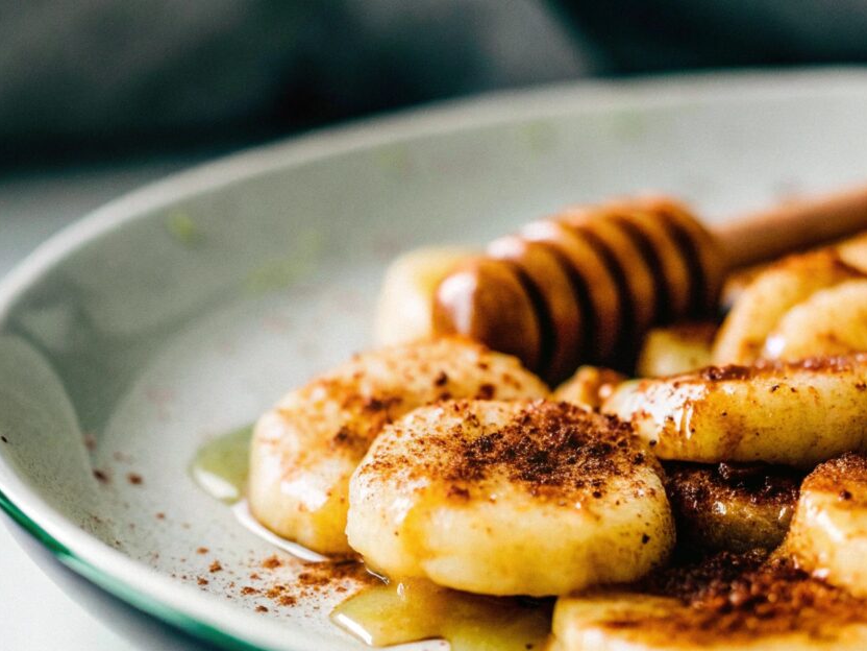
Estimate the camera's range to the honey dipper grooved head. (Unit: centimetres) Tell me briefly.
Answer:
22.3cm from the camera.
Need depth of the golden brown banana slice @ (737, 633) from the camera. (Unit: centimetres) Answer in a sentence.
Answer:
I'd say 15.2cm.
